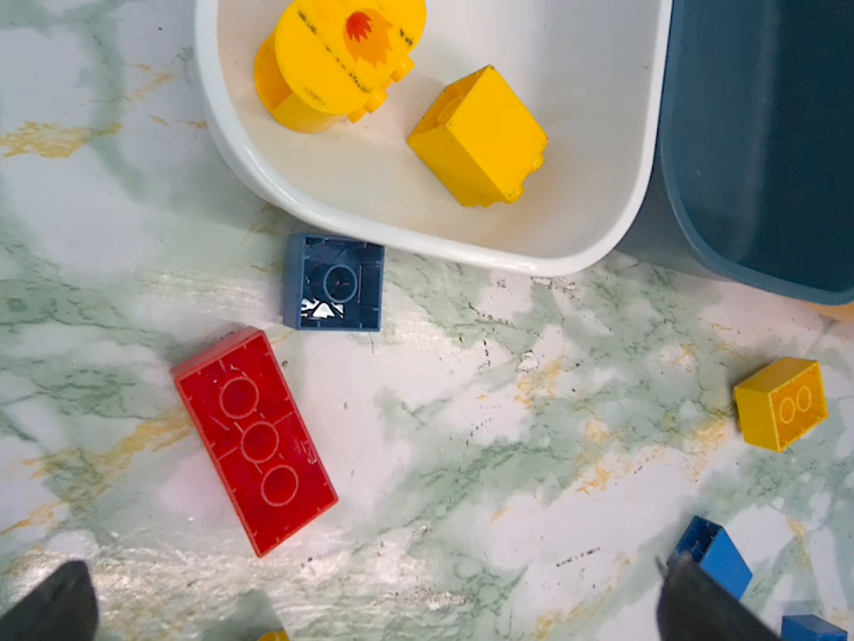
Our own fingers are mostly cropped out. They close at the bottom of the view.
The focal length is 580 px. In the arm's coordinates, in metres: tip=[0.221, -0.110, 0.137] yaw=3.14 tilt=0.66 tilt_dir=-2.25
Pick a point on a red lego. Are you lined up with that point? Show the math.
Red lego: pixel (231, 384)
Where the gripper would land, going straight down: (223, 438)
Error right in the picture ≈ 0.004 m
Error up in the picture ≈ 0.016 m
Picture right, in the arm's axes = (cos(yaw), sin(yaw)) = (cos(3.14), sin(3.14)) = (-1.000, 0.002)
Picture up, in the arm's axes = (-sin(yaw), cos(yaw)) = (-0.002, -1.000)
Move = error right * picture right + error up * picture up = 0.004 * (-1.000, 0.002) + 0.016 * (-0.002, -1.000) = (-0.004, -0.016) m
Goal = tip + move = (0.221, -0.110) + (-0.004, -0.016) = (0.217, -0.126) m
Length of the move = sqrt((-0.004)^2 + (-0.016)^2) = 0.016 m
Lined up (within 0.02 m)? 0.016 < 0.02, so yes
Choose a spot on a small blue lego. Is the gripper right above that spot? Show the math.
Small blue lego: pixel (334, 268)
Where the gripper would land, going straight down: (223, 438)
Error right in the picture ≈ 0.043 m
Error up in the picture ≈ 0.052 m
Picture right, in the arm's axes = (cos(yaw), sin(yaw)) = (cos(3.14), sin(3.14)) = (-1.000, 0.002)
Picture up, in the arm's axes = (-sin(yaw), cos(yaw)) = (-0.002, -1.000)
Move = error right * picture right + error up * picture up = 0.043 * (-1.000, 0.002) + 0.052 * (-0.002, -1.000) = (-0.043, -0.052) m
Goal = tip + move = (0.221, -0.110) + (-0.043, -0.052) = (0.178, -0.162) m
Length of the move = sqrt((-0.043)^2 + (-0.052)^2) = 0.067 m
Lined up (within 0.02 m)? 0.067 >= 0.02, so no
